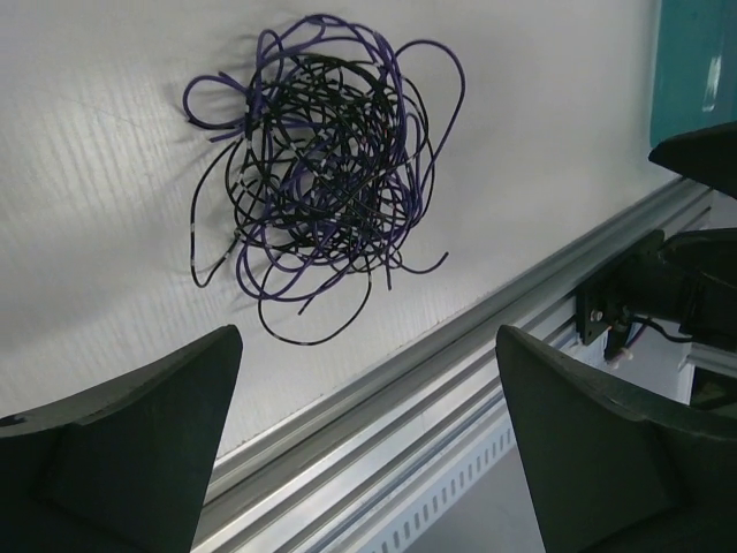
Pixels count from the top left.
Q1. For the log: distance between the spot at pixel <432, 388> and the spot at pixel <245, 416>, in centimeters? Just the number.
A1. 15

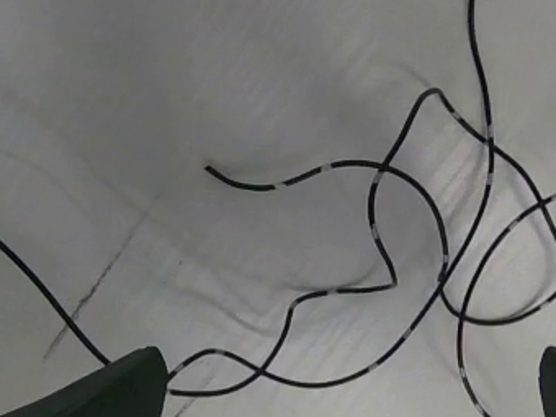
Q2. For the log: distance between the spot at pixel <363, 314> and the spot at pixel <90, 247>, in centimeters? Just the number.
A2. 8

